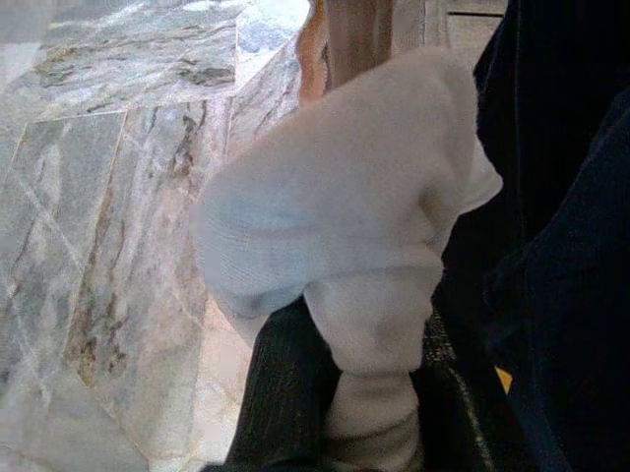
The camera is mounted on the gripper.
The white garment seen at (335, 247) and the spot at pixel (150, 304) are 86.7cm apart.
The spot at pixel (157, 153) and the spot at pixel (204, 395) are 59.5cm apart.
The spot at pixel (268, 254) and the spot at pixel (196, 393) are 78.0cm apart.
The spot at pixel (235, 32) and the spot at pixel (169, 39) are 20.3cm apart.
